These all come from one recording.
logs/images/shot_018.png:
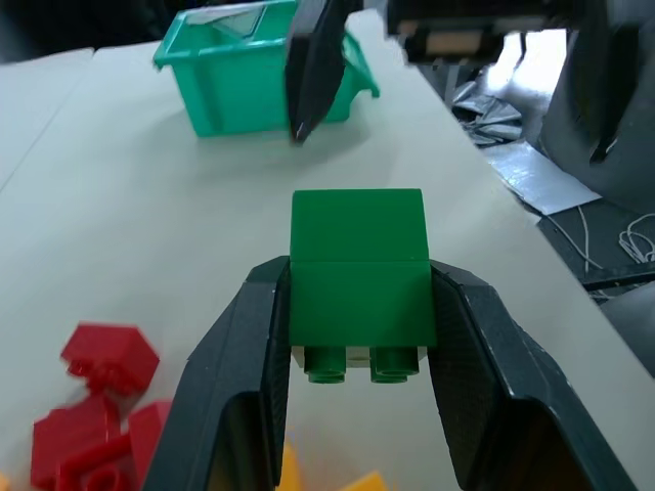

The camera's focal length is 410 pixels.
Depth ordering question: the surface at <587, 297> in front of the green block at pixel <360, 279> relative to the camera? no
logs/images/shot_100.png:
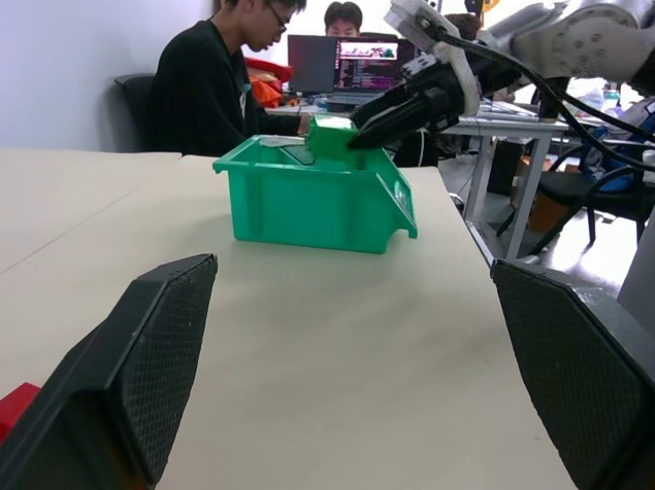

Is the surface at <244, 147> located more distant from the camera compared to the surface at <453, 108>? yes
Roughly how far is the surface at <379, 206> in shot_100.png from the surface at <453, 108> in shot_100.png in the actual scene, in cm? My estimate is 10.3 centimeters.
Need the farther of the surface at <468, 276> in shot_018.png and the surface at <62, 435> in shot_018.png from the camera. I think the surface at <62, 435> in shot_018.png.
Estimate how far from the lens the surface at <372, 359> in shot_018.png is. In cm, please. Roughly 8.8 centimeters.
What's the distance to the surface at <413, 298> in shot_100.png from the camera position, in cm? It's roughly 30.8 centimeters from the lens.
